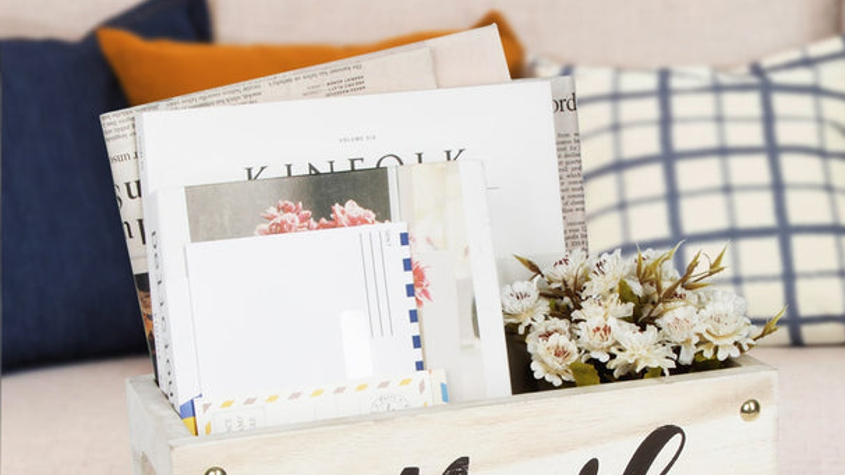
Q1. What's the real length of the orange throw pillow at pixel <243, 61>, longest dimension (cm)?
A1. 43 centimeters

Q2. Along the viewing direction, how far away is the orange throw pillow at pixel <243, 61> (cm)?
A2. 226 centimeters

